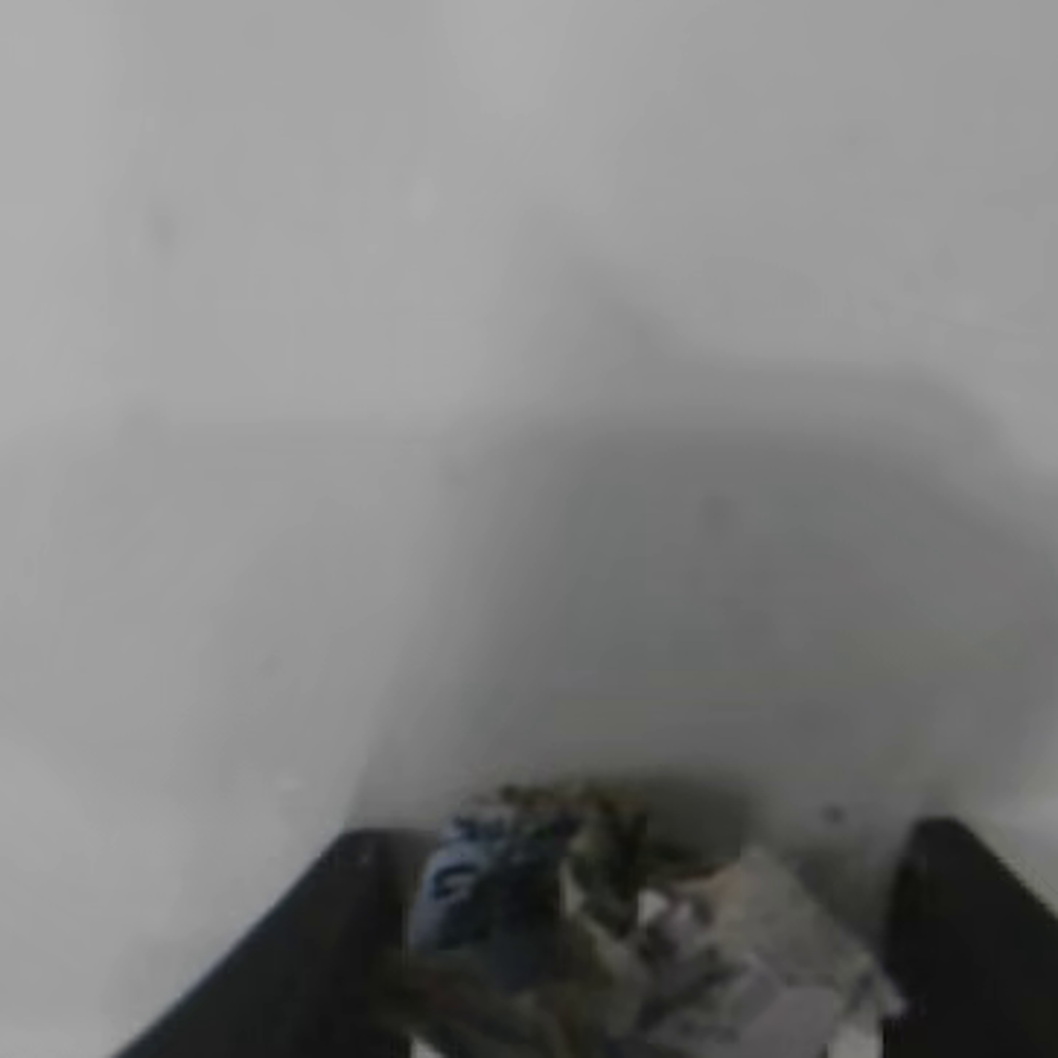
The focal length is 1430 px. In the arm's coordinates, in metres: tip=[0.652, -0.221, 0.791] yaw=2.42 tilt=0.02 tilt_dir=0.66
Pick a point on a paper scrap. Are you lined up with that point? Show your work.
Paper scrap: pixel (633, 1018)
Going straight down, the gripper lands at: (638, 870)
Error right in the picture ≈ 0.000 m
Error up in the picture ≈ 0.005 m (measured in the arm's xy plane; from this camera angle, the point appears below the landing spot)
Picture right, in the arm's axes = (cos(yaw), sin(yaw)) = (cos(2.42), sin(2.42)) = (-0.751, 0.661)
Picture up, in the arm's axes = (-sin(yaw), cos(yaw)) = (-0.661, -0.751)
Move = error right × picture right + error up × picture up = 0.000 × (-0.751, 0.661) + 0.005 × (-0.661, -0.751) = (-0.003, -0.004) m
Target = tip + move = (0.652, -0.221) + (-0.003, -0.004) = (0.649, -0.225) m
Distance to move = √((-0.003)² + (-0.004)²) = 0.005 m
Lined up (within 0.02 m)? 0.005 < 0.02, so yes
